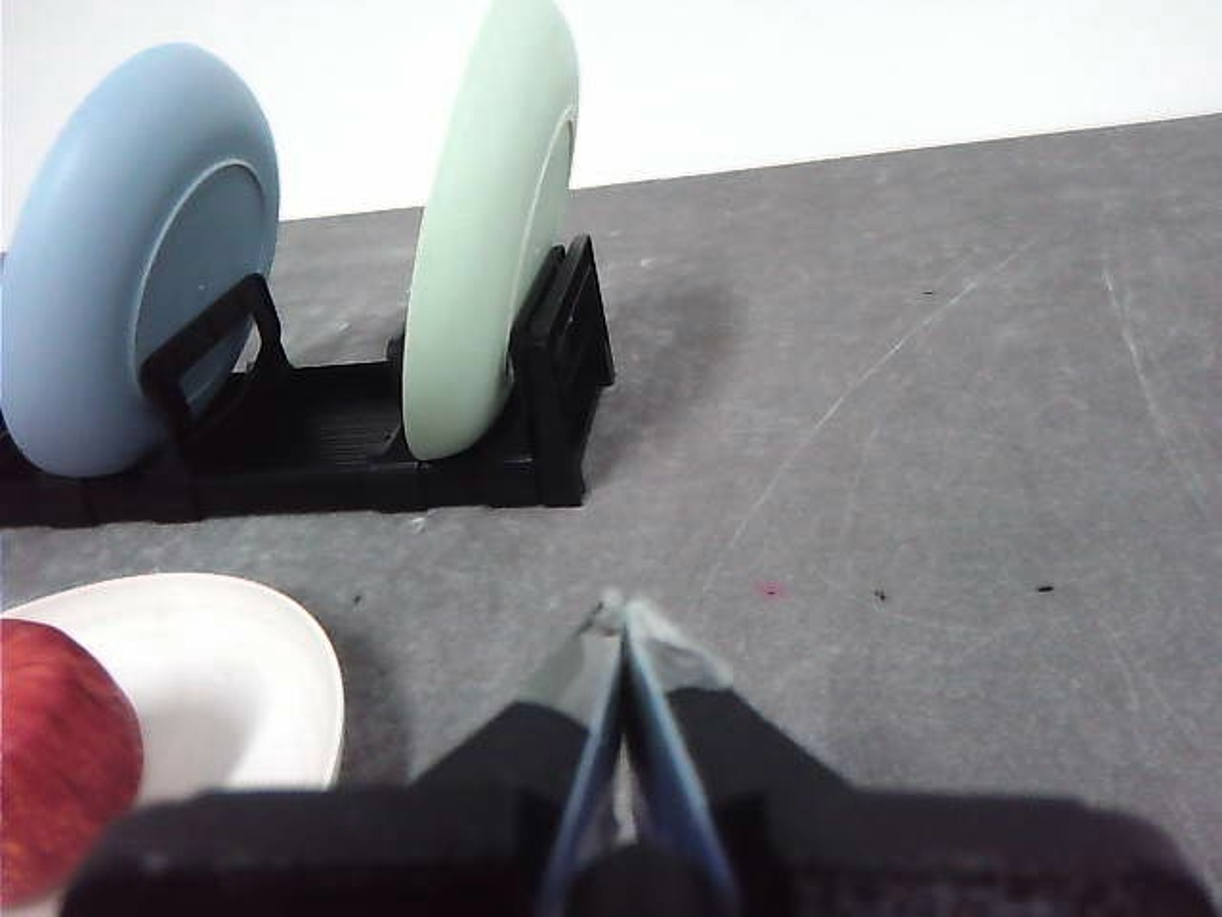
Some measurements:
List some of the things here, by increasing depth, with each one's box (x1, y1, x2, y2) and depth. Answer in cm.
- red apple: [0, 619, 143, 906]; 22.7 cm
- white plate: [403, 0, 579, 458]; 28.5 cm
- white plate: [4, 573, 344, 804]; 29.9 cm
- blue plate: [0, 44, 279, 476]; 32.9 cm

